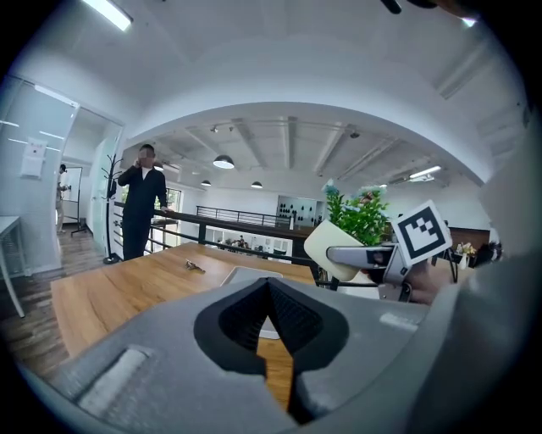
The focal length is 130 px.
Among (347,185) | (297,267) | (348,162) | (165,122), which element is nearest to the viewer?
(297,267)

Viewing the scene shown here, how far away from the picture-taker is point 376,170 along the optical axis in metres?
4.364

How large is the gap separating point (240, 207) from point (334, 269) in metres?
7.166

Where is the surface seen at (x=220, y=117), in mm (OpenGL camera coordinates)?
(-573, 1148, -1240)

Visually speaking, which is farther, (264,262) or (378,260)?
(264,262)

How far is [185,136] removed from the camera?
3.579 m

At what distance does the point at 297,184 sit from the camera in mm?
6627

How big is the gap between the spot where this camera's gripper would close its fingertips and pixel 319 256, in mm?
130

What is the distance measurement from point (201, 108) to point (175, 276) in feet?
5.547

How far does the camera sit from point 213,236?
7.253 m

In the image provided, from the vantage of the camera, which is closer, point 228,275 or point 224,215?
point 228,275

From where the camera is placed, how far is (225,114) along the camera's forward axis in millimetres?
1185

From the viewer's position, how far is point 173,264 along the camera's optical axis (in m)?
0.594

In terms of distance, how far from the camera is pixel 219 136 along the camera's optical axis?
152.41 inches

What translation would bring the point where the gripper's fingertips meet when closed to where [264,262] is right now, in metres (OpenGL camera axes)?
(-0.040, -0.289, -0.764)

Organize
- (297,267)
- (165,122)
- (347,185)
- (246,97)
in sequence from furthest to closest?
1. (347,185)
2. (165,122)
3. (246,97)
4. (297,267)

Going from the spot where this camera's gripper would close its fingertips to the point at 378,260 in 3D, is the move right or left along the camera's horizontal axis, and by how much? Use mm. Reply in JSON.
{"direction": "right", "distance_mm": 142}

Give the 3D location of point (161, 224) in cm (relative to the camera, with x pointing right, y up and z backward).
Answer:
(-558.1, -51.3, -544.5)

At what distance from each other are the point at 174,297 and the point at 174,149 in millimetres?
5907

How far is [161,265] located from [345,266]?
0.824 metres

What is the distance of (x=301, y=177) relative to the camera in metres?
6.580

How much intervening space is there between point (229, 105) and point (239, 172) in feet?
19.976

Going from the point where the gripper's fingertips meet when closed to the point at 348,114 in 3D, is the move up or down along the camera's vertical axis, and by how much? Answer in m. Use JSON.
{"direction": "up", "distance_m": 1.036}

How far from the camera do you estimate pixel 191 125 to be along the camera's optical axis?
4.492ft

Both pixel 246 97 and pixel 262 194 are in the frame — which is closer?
pixel 246 97

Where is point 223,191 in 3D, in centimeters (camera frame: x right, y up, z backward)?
(-269.7, 136.5, -717.9)

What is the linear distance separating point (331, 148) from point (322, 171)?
7.179 feet
